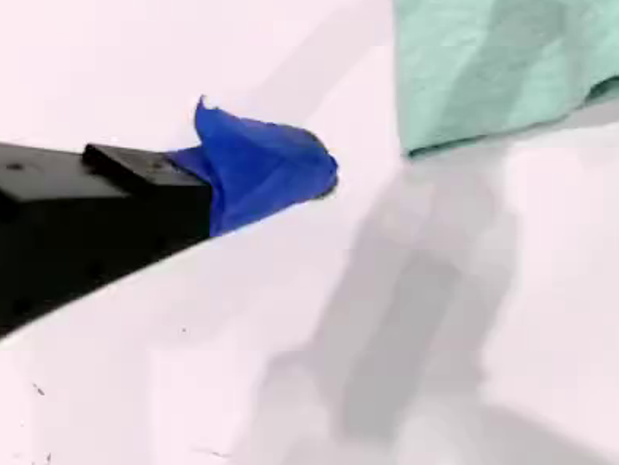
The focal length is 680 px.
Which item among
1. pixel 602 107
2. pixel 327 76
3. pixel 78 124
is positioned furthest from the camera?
pixel 78 124

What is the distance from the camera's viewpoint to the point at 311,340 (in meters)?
0.192

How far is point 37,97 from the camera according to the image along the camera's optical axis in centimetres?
31.6

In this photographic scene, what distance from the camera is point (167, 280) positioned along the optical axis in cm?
24.3

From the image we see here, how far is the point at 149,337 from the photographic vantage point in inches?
9.60

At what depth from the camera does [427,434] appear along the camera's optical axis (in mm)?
161

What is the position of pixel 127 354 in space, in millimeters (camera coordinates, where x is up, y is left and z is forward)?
(-46, 61, 250)

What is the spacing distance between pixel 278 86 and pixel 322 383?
10.4 cm

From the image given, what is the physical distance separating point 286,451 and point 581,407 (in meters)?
0.084

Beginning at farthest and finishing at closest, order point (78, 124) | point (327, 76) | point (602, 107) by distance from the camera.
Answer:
point (78, 124), point (327, 76), point (602, 107)

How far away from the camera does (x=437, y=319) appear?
0.165m

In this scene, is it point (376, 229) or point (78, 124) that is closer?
point (376, 229)

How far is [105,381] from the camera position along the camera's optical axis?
0.256 meters

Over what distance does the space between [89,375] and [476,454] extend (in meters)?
0.160

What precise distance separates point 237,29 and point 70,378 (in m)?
0.153

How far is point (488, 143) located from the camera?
0.164 metres

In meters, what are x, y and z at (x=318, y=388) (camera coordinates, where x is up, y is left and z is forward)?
(-0.045, -0.003, 0.187)

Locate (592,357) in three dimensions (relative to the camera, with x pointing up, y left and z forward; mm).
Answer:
(-28, -58, 137)

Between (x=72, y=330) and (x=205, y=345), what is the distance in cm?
7.7

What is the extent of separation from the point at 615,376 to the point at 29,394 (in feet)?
0.752

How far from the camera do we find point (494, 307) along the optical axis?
0.508ft

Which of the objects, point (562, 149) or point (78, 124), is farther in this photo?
point (78, 124)

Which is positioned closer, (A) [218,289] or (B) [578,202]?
(B) [578,202]
